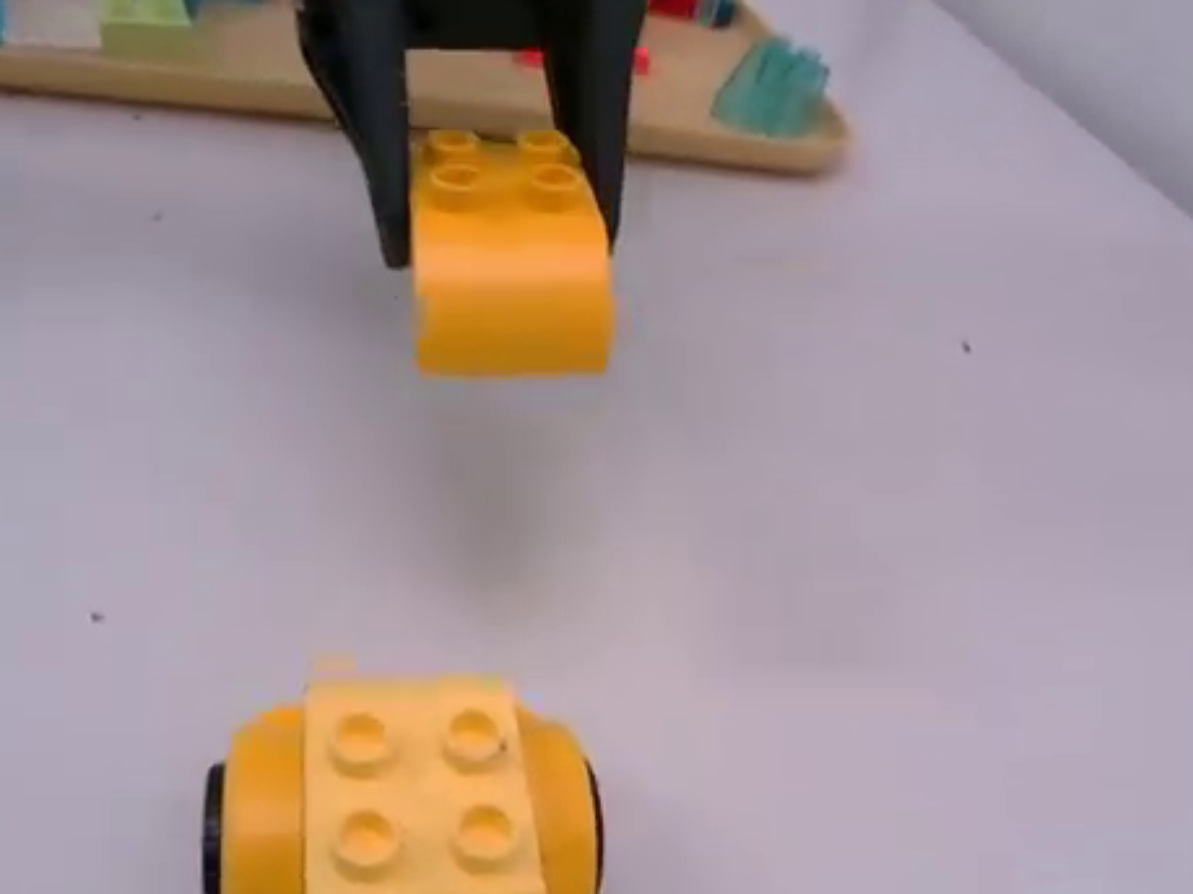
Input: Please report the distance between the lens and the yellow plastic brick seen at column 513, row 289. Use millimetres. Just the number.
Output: 163
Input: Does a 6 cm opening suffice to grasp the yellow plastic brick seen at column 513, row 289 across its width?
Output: Yep
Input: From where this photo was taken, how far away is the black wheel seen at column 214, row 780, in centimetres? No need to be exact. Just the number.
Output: 15
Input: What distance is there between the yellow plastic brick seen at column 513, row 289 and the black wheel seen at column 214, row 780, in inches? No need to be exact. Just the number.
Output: 4
